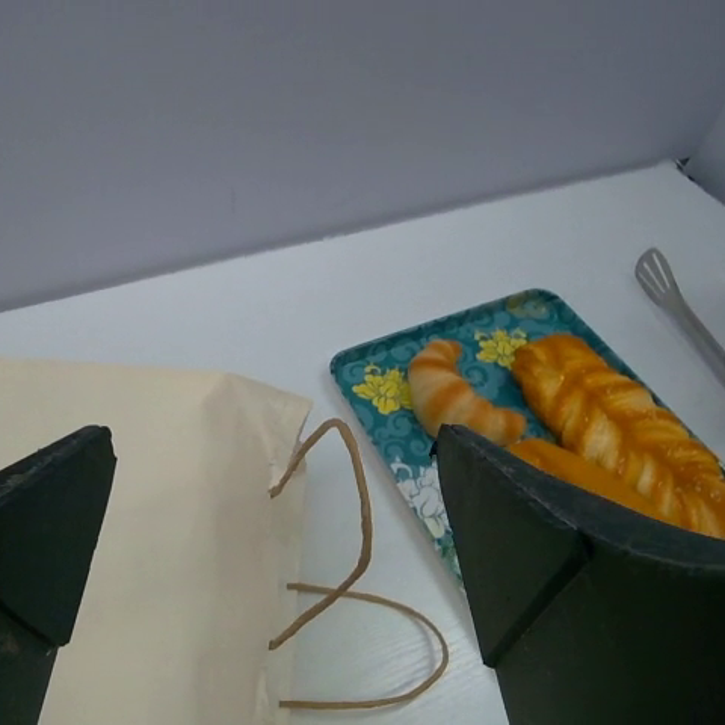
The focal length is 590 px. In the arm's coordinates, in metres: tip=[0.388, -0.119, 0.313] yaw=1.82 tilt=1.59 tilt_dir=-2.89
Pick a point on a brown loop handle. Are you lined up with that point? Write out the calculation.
Brown loop handle: pixel (342, 592)
Where the gripper would land, going straight down: (269, 696)
Gap right in the image ≈ 0.050 m
Gap up in the image ≈ 0.066 m
Image right, in the arm's axes = (cos(yaw), sin(yaw)) = (cos(1.82), sin(1.82)) = (-0.247, 0.969)
Image up, in the arm's axes = (-sin(yaw), cos(yaw)) = (-0.969, -0.247)
Move = gap right * image right + gap up * image up = 0.050 * (-0.247, 0.969) + 0.066 * (-0.969, -0.247) = (-0.076, 0.032) m
Target = tip + move = (0.388, -0.119) + (-0.076, 0.032) = (0.312, -0.087) m
Length of the move = sqrt((-0.076)^2 + 0.032^2) = 0.082 m
Lined up (within 0.02 m)? 0.082 >= 0.02, so no
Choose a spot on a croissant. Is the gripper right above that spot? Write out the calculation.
Croissant: pixel (600, 414)
Where the gripper would land, going straight down: (269, 696)
Gap right in the image ≈ 0.270 m
Gap up in the image ≈ 0.204 m
Image right, in the arm's axes = (cos(yaw), sin(yaw)) = (cos(1.82), sin(1.82)) = (-0.247, 0.969)
Image up, in the arm's axes = (-sin(yaw), cos(yaw)) = (-0.969, -0.247)
Move = gap right * image right + gap up * image up = 0.270 * (-0.247, 0.969) + 0.204 * (-0.969, -0.247) = (-0.264, 0.211) m
Target = tip + move = (0.388, -0.119) + (-0.264, 0.211) = (0.124, 0.092) m
Length of the move = sqrt((-0.264)^2 + 0.211^2) = 0.338 m
Lined up (within 0.02 m)? 0.338 >= 0.02, so no
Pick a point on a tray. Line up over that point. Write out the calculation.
Tray: pixel (369, 370)
Where the gripper would land, going straight down: (269, 696)
Gap right in the image ≈ 0.086 m
Gap up in the image ≈ 0.271 m
Image right, in the arm's axes = (cos(yaw), sin(yaw)) = (cos(1.82), sin(1.82)) = (-0.247, 0.969)
Image up, in the arm's axes = (-sin(yaw), cos(yaw)) = (-0.969, -0.247)
Move = gap right * image right + gap up * image up = 0.086 * (-0.247, 0.969) + 0.271 * (-0.969, -0.247) = (-0.284, 0.016) m
Target = tip + move = (0.388, -0.119) + (-0.284, 0.016) = (0.104, -0.103) m
Length of the move = sqrt((-0.284)^2 + 0.016^2) = 0.284 m
Already lined up (within 0.02 m)? 0.284 >= 0.02, so no
